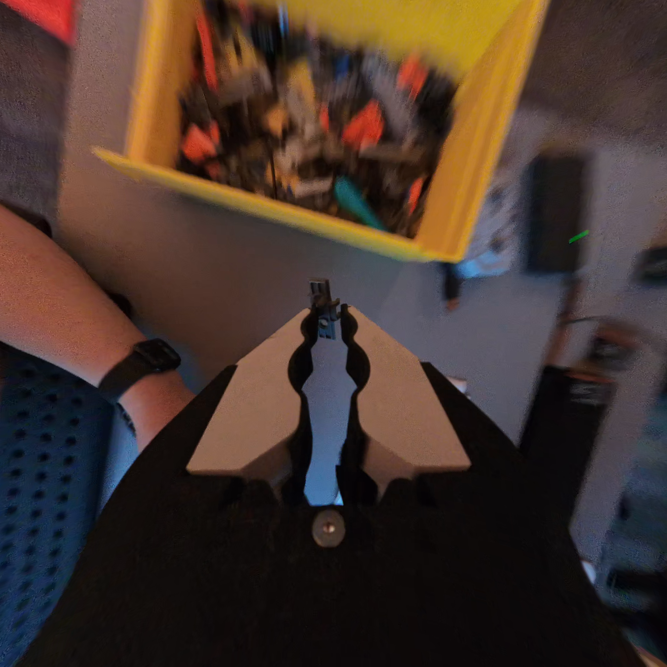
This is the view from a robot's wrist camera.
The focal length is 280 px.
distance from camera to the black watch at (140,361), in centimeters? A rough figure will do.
approx. 24 centimeters

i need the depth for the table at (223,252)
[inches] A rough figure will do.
approx. 12 inches

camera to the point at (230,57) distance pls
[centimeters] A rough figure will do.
approx. 27 centimeters

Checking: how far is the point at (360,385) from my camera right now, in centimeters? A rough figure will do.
approx. 10 centimeters

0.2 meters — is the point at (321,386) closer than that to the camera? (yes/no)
no

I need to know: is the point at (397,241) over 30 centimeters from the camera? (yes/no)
no

